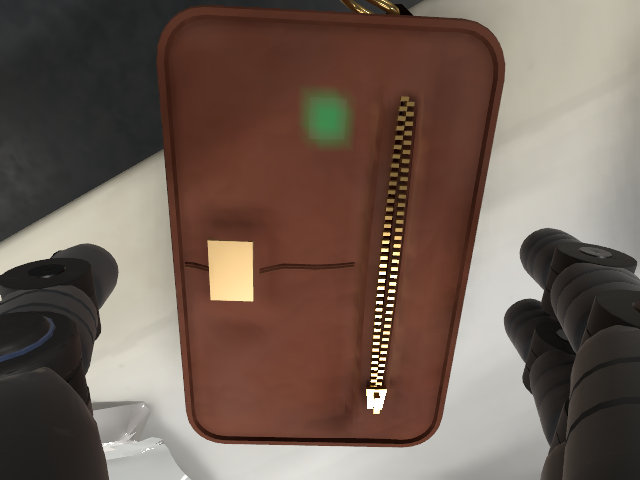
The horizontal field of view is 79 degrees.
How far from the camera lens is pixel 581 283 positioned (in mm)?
105

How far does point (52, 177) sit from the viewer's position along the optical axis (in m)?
0.958

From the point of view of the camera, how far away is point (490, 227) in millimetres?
220

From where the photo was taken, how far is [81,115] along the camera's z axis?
2.988 feet

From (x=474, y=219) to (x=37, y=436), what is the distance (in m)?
0.145

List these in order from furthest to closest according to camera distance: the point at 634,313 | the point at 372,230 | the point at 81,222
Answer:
the point at 81,222 > the point at 372,230 > the point at 634,313

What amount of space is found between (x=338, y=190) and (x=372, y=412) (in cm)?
10.9

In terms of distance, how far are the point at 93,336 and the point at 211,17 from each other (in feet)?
0.351

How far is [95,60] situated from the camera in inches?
34.35

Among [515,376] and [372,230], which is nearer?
[372,230]

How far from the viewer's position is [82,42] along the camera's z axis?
33.87 inches

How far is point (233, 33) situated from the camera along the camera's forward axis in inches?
5.14

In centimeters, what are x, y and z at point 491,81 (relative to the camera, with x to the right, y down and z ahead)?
(6.1, -5.6, 13.7)

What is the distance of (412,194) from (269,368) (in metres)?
0.098

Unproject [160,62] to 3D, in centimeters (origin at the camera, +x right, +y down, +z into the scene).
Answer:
(-5.4, -6.1, 13.2)

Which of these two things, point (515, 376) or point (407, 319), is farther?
point (515, 376)

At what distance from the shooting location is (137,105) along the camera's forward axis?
904 mm

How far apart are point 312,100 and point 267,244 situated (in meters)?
0.057

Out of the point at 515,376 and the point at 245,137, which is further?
the point at 515,376

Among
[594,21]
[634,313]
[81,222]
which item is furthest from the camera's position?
[81,222]

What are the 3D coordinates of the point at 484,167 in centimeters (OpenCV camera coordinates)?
(6.2, -2.7, 14.6)

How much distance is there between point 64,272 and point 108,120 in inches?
37.15

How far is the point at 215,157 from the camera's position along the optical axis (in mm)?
146
